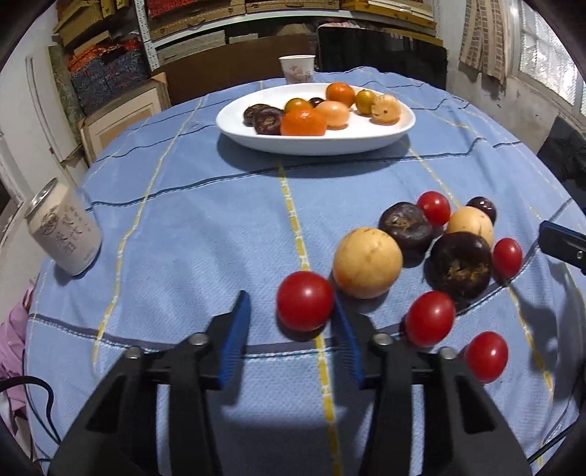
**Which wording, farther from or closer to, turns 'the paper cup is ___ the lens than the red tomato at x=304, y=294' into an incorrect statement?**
closer to

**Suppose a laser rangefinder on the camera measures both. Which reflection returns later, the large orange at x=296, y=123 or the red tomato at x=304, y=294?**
the large orange

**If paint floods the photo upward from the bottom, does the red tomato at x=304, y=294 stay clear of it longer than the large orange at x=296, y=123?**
no

